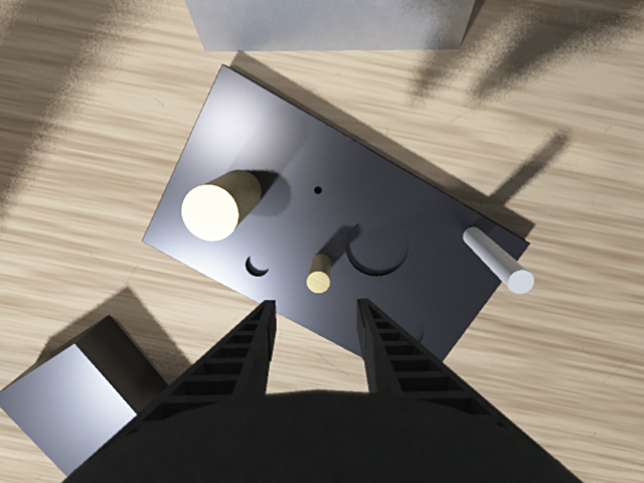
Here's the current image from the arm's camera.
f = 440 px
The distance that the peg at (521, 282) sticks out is 2.6 inches.
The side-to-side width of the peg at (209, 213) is 0.9 inches.
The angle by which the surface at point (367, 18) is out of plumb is 36°.
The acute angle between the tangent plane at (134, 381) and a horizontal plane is 90°.
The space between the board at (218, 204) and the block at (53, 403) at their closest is 2.4 inches.
